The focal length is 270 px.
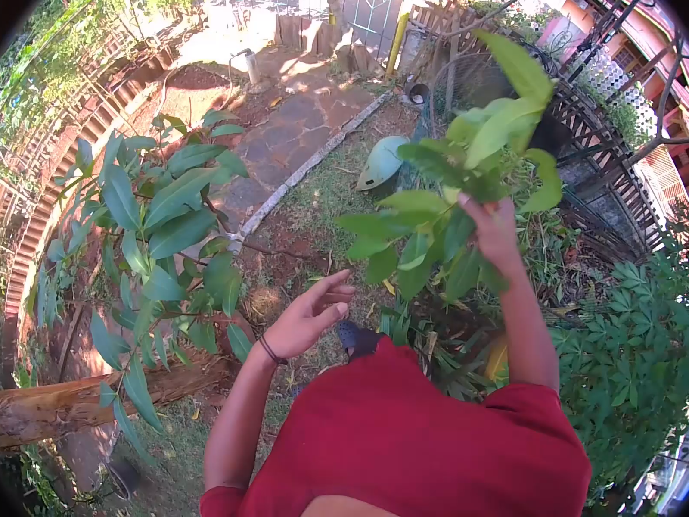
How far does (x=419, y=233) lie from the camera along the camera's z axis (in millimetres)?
462

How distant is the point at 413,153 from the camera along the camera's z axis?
1.076 feet

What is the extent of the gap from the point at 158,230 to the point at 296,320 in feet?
0.918

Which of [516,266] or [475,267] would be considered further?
[475,267]

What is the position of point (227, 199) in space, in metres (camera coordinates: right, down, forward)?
(-0.833, -0.419, 1.717)

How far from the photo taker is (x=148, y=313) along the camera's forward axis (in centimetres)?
34.5

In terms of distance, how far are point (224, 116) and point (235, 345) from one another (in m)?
0.657

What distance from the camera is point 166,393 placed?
779mm

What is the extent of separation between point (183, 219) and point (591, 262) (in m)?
2.647

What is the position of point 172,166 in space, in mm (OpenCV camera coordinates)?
(-480, -258, 592)

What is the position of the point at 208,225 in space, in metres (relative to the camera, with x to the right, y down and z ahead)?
(-0.232, -0.057, 0.407)

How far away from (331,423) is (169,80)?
3650 mm

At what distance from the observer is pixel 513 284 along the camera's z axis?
1.071ft

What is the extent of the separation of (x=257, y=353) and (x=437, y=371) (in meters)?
1.262

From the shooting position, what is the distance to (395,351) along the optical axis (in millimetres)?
581

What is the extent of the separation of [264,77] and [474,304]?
2518 millimetres

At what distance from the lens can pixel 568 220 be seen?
1.600 meters

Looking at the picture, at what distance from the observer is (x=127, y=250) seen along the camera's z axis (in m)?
0.358

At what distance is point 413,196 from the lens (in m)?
0.496
